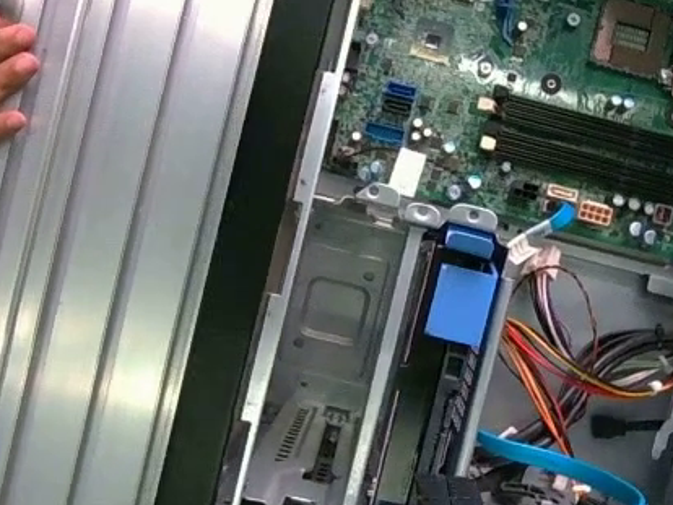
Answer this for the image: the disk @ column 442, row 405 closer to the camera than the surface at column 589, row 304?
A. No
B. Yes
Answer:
B
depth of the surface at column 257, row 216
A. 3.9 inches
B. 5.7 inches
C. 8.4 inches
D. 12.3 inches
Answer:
C
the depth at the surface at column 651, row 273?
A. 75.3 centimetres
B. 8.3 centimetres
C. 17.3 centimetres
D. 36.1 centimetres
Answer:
D
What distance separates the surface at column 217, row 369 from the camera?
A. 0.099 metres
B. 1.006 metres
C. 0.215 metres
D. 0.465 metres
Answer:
C
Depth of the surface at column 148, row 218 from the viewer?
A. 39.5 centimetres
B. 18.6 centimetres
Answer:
A
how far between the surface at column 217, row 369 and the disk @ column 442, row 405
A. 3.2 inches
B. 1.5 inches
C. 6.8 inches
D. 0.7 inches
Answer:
A
